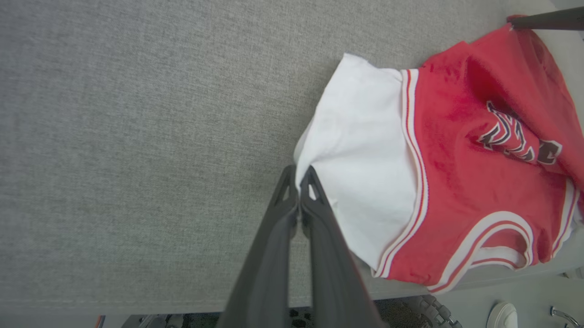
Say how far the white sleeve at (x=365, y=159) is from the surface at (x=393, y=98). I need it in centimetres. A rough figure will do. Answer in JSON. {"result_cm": 5}
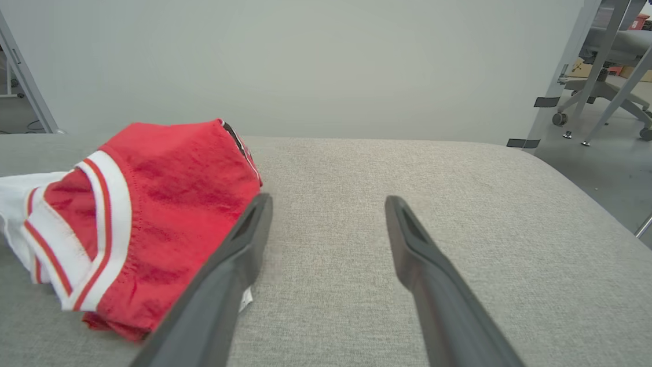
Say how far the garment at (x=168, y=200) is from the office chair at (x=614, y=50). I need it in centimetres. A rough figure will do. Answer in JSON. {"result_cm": 186}
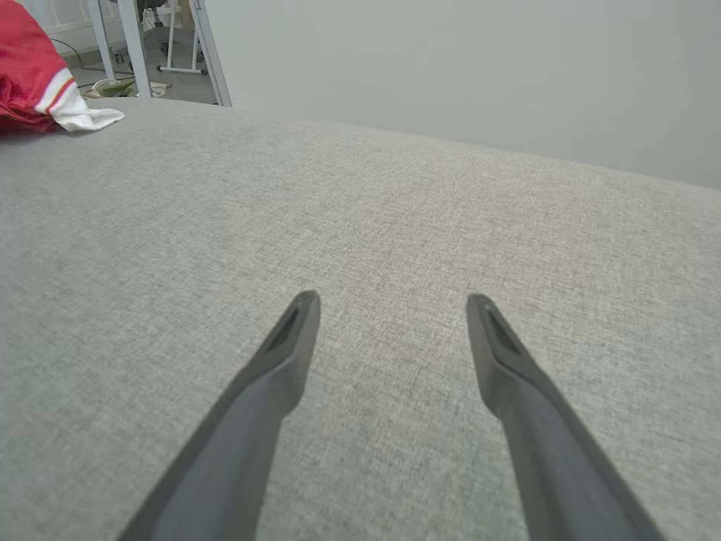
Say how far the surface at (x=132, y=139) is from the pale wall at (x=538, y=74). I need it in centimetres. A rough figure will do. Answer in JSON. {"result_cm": 43}
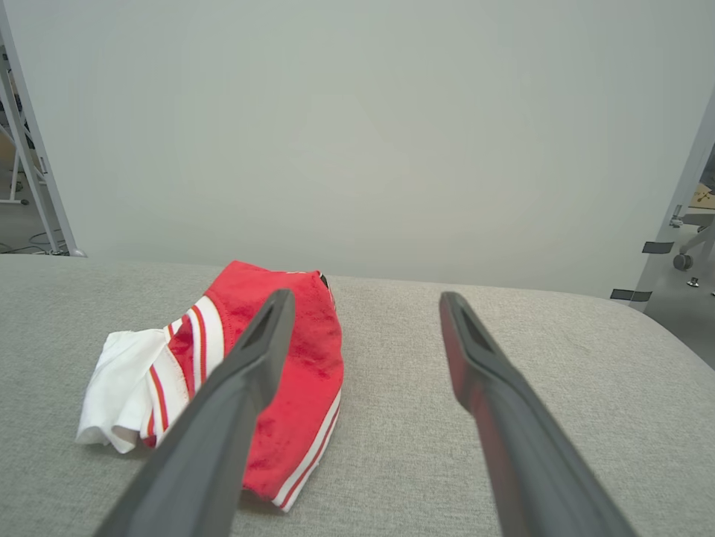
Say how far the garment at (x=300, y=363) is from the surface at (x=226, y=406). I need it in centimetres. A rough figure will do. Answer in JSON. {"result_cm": 18}
